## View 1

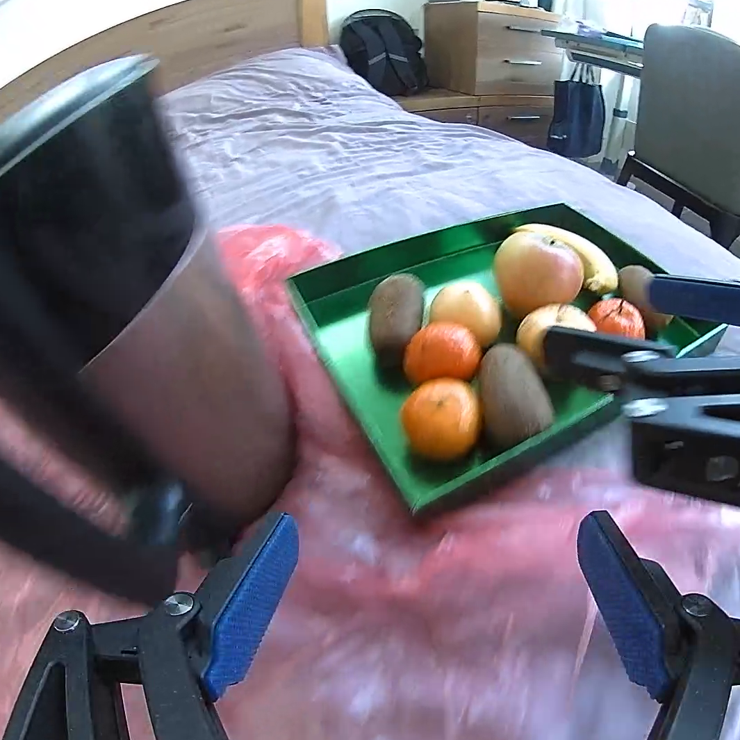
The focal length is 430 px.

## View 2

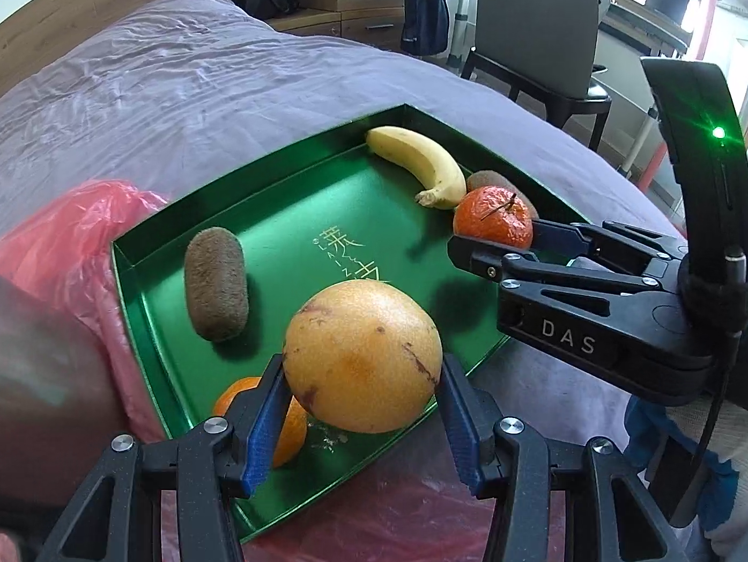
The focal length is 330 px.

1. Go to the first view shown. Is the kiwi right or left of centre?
right
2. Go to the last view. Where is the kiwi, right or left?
left
